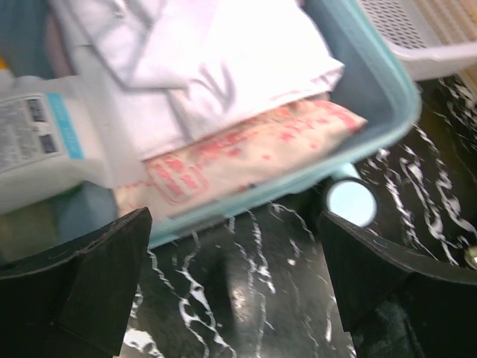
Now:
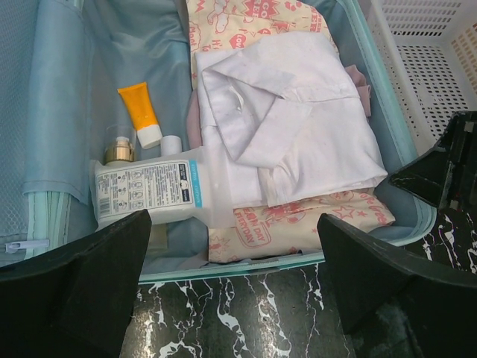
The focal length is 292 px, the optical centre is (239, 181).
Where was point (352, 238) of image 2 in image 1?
on the gripper
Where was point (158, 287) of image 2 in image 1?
hidden
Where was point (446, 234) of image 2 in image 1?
[412, 170]
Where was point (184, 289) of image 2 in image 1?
hidden
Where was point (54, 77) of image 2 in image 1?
out of view
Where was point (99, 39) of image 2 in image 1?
out of view
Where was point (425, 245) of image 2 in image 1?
[391, 186]
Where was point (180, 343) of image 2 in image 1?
out of view
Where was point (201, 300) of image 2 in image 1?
hidden
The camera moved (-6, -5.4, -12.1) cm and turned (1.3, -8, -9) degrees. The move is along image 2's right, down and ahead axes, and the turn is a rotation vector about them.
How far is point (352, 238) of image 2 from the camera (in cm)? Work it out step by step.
In image 1: it moves with the camera, so can't triangulate
Estimated depth ≈ 10.8 cm
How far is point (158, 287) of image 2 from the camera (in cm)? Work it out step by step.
In image 1: hidden, so can't triangulate
Estimated depth ≈ 37.7 cm
